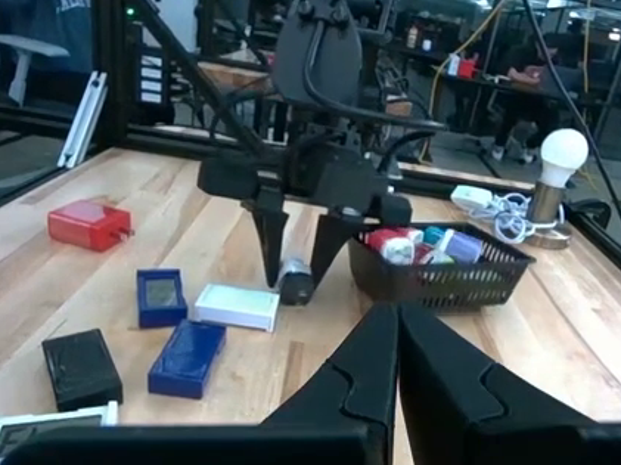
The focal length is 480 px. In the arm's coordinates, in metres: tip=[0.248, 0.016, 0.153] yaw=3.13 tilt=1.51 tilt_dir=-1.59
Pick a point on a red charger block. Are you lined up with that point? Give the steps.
Red charger block: pixel (89, 225)
Going straight down, the gripper lands: below the picture
Gap right in the picture ≈ -0.246 m
Gap up in the picture ≈ 0.317 m
Picture right, in the arm's axes = (cos(yaw), sin(yaw)) = (cos(3.13), sin(3.13)) = (-1.000, 0.012)
Picture up, in the arm's axes = (-sin(yaw), cos(yaw)) = (-0.012, -1.000)
Move = gap right × picture right + gap up × picture up = -0.246 × (-1.000, 0.012) + 0.317 × (-0.012, -1.000) = (0.242, -0.320) m
Goal = tip + move = (0.248, 0.016) + (0.242, -0.320) = (0.490, -0.304) m
Distance to move = √(0.242² + (-0.320)²) = 0.401 m
Lined up (within 0.02 m)? 0.401 ≥ 0.02, so no
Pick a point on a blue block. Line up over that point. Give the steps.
Blue block: pixel (177, 375)
Going straight down, the gripper lands: below the picture
Gap right in the picture ≈ -0.108 m
Gap up in the picture ≈ 0.150 m
Picture right, in the arm's axes = (cos(yaw), sin(yaw)) = (cos(3.13), sin(3.13)) = (-1.000, 0.012)
Picture up, in the arm's axes = (-sin(yaw), cos(yaw)) = (-0.012, -1.000)
Move = gap right × picture right + gap up × picture up = -0.108 × (-1.000, 0.012) + 0.150 × (-0.012, -1.000) = (0.106, -0.151) m
Goal = tip + move = (0.248, 0.016) + (0.106, -0.151) = (0.354, -0.135) m
Distance to move = √(0.106² + (-0.151)²) = 0.184 m
Lined up to begin with (within 0.02 m)? 0.184 ≥ 0.02, so no
